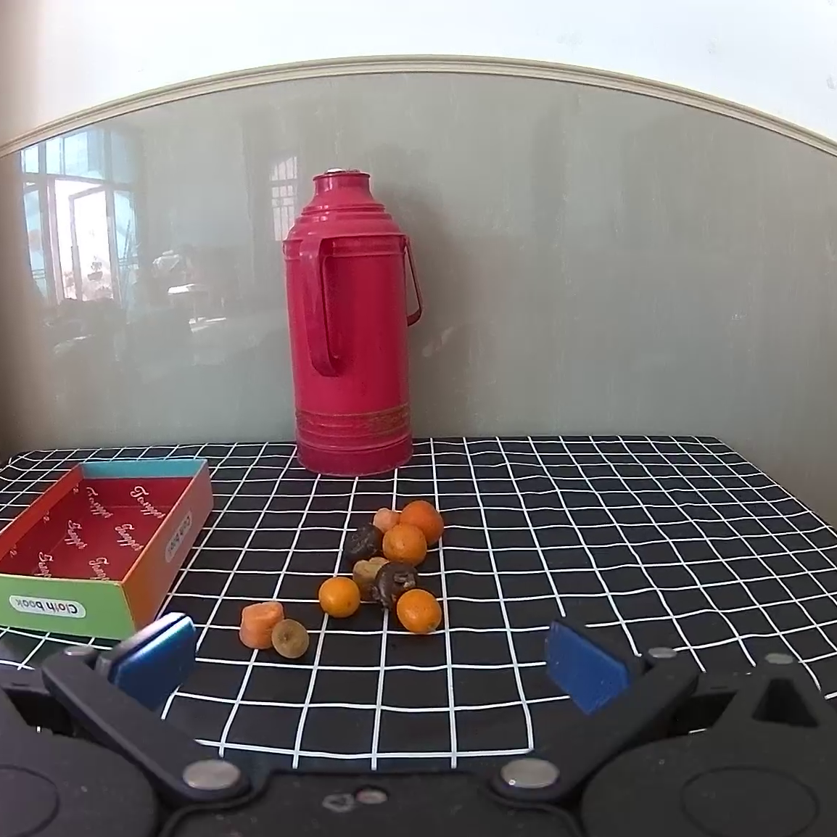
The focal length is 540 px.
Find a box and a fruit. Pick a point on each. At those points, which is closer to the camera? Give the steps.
Box: pixel (89, 561), depth ≈ 46.9 cm
Fruit: pixel (420, 610), depth ≈ 37.2 cm
Depths: 37.2 < 46.9
Closer to the camera: fruit
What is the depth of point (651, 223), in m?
0.615
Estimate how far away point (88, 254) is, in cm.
67.3
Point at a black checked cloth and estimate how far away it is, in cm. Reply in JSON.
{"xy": [658, 542], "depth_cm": 47.0}
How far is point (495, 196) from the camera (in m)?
0.622
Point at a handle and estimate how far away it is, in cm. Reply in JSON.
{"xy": [323, 358], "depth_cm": 56.0}
